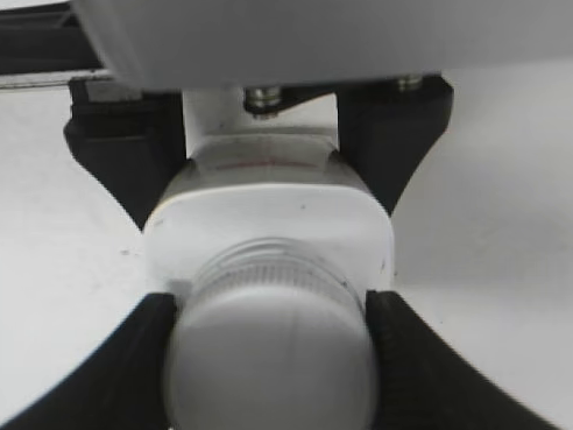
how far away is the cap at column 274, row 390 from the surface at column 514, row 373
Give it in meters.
0.180 m
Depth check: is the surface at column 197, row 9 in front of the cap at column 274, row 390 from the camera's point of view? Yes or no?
yes
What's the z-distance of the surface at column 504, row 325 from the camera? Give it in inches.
9.3 in
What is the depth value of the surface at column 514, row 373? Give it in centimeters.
24.1 cm
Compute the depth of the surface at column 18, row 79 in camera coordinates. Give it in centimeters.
14.6 cm
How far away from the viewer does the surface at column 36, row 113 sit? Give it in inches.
8.6 in
